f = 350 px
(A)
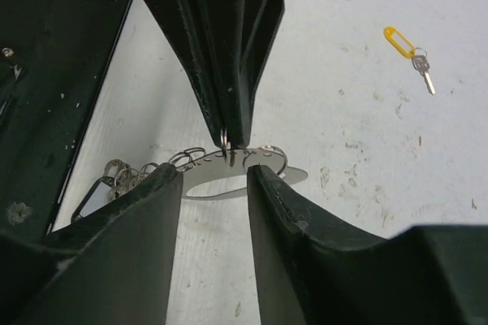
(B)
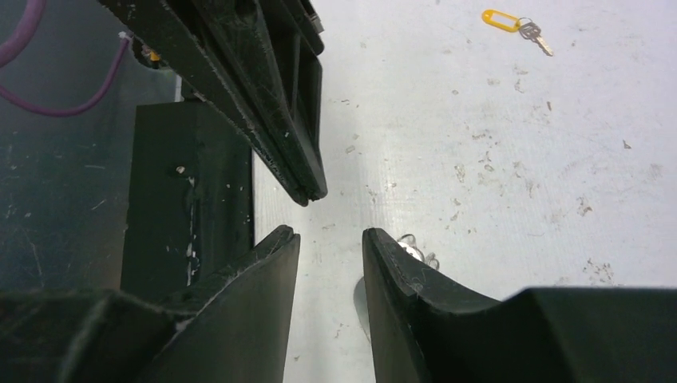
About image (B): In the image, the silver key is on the right.
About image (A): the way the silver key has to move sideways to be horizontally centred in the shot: left.
